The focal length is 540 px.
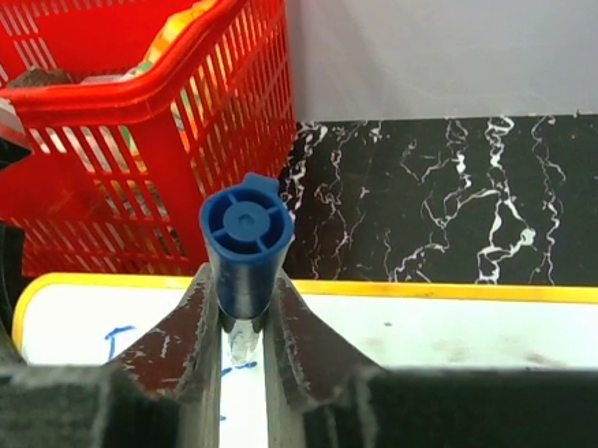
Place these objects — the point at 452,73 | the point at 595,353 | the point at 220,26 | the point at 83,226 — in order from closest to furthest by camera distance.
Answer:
the point at 595,353 → the point at 220,26 → the point at 83,226 → the point at 452,73

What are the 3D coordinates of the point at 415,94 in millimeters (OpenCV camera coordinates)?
(130, -145, 611)

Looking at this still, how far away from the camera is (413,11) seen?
547 mm

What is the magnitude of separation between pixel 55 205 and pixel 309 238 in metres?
0.23

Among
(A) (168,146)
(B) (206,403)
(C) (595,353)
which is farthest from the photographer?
(A) (168,146)

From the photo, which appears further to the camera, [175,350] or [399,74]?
[399,74]

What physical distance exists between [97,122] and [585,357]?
27.5 cm

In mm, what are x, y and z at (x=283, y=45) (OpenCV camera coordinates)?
(-17, -185, 553)

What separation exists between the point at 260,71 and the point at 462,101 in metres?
0.24

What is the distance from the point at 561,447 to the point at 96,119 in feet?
1.06

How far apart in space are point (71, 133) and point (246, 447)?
256 mm

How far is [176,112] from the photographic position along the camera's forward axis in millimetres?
360

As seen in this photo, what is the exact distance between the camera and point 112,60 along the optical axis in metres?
0.64

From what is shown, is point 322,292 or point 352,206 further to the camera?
point 352,206

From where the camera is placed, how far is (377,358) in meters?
0.20

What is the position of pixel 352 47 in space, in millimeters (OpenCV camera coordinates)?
(58, -194, 588)

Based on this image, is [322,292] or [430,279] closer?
[322,292]

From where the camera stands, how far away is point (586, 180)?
51.0 cm

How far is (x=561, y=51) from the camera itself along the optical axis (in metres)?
0.54

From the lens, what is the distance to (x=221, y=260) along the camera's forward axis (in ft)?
0.26

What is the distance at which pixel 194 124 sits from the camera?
378 mm

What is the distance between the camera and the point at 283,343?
0.09 m

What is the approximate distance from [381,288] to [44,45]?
626mm
